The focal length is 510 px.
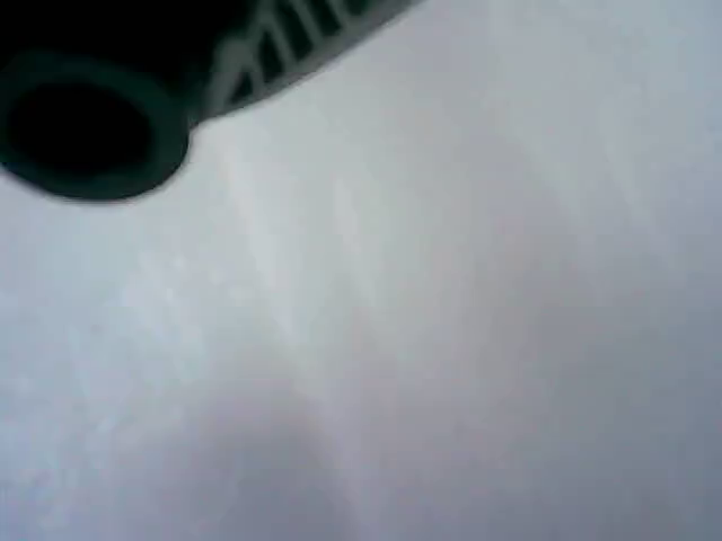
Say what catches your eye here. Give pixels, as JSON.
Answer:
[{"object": "sleeve", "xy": [85, 135]}]

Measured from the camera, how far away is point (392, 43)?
18.6 centimetres

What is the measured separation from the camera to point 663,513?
0.240 metres
